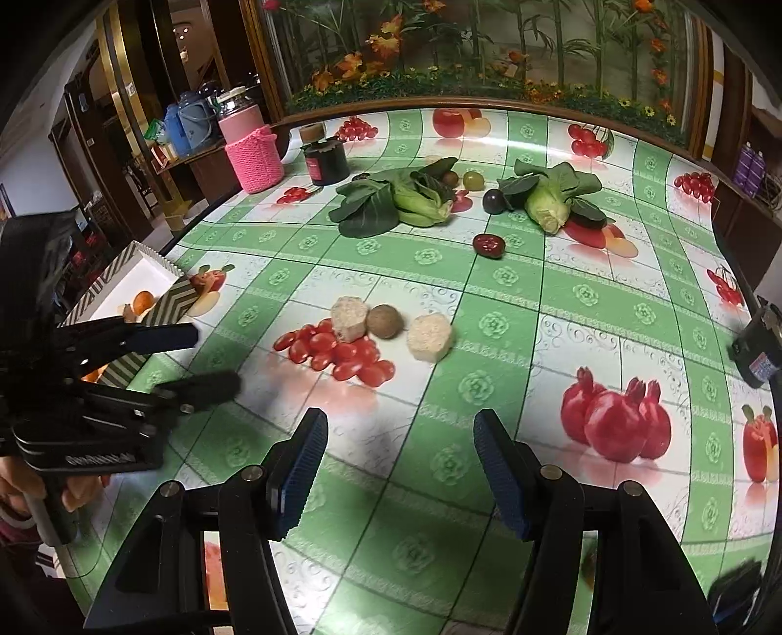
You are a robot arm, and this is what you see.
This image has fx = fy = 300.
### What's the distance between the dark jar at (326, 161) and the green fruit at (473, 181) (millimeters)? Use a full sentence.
The vector from the dark jar at (326, 161) to the green fruit at (473, 181) has a length of 199 millimeters.

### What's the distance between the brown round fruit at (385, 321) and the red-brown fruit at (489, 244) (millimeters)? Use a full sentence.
The vector from the brown round fruit at (385, 321) to the red-brown fruit at (489, 244) has a length of 112 millimeters.

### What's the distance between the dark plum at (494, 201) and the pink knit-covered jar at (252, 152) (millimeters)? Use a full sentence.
The vector from the dark plum at (494, 201) to the pink knit-covered jar at (252, 152) has a length of 364 millimeters.

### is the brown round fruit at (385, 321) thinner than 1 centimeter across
no

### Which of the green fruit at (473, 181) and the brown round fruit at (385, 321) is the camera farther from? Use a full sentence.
Between the green fruit at (473, 181) and the brown round fruit at (385, 321), the one lying at greater depth is the green fruit.

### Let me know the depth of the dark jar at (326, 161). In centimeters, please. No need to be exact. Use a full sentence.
The dark jar at (326, 161) is at a depth of 35 centimeters.

